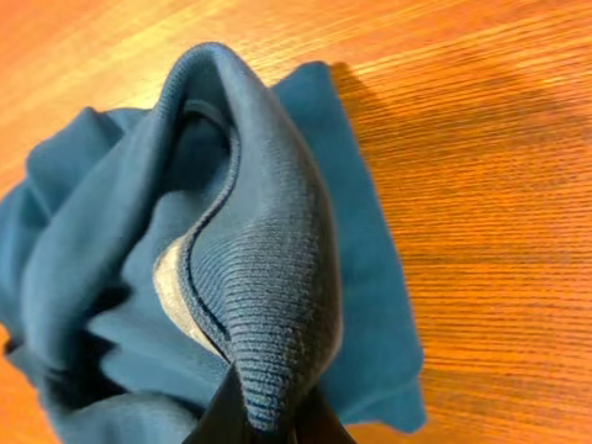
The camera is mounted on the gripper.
* **jaw tip to the blue fabric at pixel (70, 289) distance:** 11.4 centimeters
